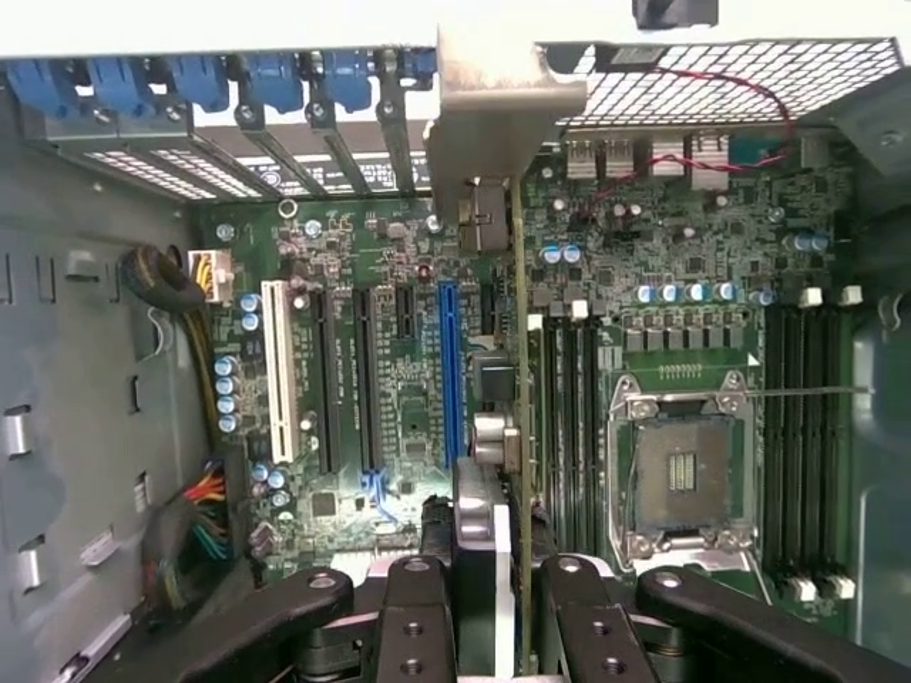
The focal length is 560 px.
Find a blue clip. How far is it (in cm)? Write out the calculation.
Location: (215, 77)
Edge pixels: (174, 83), (228, 83)
Size in pixels = 228 - 174 = 54 px
True size ≈ 1.4 cm
Depth = focal length · true size / size in pixels = 560 · 1.4 / 54 = 14.5 cm
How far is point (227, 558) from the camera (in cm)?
25.4
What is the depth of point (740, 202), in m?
0.276
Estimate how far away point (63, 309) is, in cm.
17.5
